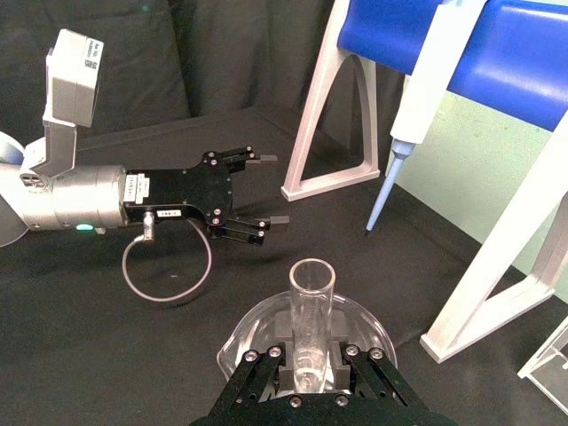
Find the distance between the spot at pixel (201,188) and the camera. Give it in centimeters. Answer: It's roughly 32.8 cm from the lens.
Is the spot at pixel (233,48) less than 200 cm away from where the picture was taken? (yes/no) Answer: Yes
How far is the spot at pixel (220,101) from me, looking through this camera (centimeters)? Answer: Roughly 74.9 cm.
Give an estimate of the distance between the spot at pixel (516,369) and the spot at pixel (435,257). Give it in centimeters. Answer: Estimated: 14.4 cm.
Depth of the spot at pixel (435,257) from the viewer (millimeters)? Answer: It's roughly 426 mm from the lens.
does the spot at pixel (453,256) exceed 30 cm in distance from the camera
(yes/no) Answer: Yes
